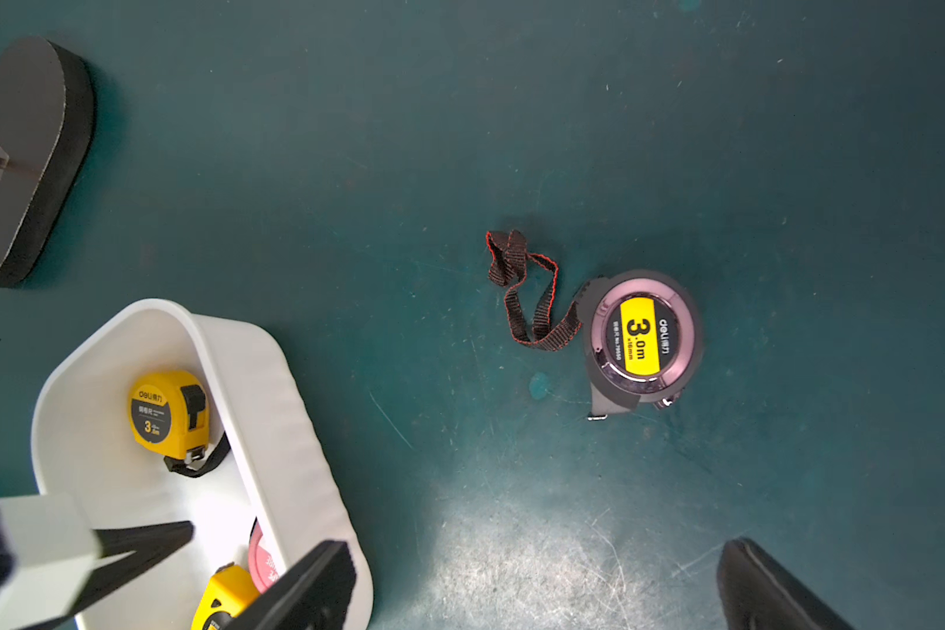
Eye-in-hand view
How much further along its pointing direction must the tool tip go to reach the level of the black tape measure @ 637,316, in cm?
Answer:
11.3 cm forward.
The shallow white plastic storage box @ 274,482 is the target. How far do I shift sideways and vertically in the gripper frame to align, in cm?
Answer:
To line the gripper up with the shallow white plastic storage box @ 274,482 in its own frame, it should move 14.2 cm to the left and 7.6 cm down.
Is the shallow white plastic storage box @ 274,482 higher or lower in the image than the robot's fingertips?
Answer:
In the image, the shallow white plastic storage box @ 274,482 appears higher than the robot's fingertips.
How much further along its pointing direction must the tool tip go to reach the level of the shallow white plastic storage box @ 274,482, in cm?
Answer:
10.3 cm forward.
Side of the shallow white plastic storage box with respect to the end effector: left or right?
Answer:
Going by the photo, left.
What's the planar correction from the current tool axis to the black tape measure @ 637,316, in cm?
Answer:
That's 5.4 cm to the right and 1.4 cm up.
